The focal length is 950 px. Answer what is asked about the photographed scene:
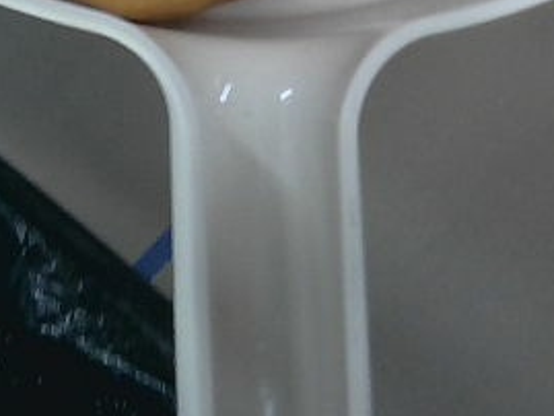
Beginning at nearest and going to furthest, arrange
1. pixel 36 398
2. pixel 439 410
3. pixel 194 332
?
1. pixel 194 332
2. pixel 36 398
3. pixel 439 410

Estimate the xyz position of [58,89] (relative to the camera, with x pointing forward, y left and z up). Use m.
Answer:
(0.407, 0.095, 0.051)

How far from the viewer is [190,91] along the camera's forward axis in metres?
0.153

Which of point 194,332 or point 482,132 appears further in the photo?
point 482,132

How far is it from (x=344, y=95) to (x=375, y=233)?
0.836 ft

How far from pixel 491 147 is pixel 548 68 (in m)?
0.046

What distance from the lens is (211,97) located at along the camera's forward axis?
0.508ft

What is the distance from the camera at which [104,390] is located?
1.160ft

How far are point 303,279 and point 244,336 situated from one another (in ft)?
0.042

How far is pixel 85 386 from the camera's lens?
1.157 ft

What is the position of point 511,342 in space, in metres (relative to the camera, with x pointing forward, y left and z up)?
(0.396, -0.094, -0.054)

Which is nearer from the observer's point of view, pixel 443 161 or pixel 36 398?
pixel 36 398

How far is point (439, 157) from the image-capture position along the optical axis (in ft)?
1.357

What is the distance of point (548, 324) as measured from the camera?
1.311ft

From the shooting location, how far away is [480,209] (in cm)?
40.9

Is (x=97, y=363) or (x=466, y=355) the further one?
(x=466, y=355)

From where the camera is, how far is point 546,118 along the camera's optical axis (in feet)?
1.385

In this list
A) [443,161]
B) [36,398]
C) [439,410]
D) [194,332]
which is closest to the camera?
[194,332]

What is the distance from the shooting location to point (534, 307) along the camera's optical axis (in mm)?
401

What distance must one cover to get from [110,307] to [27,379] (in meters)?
0.040

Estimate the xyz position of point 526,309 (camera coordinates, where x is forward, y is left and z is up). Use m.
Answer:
(0.400, -0.100, -0.041)

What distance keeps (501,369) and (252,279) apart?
264 millimetres
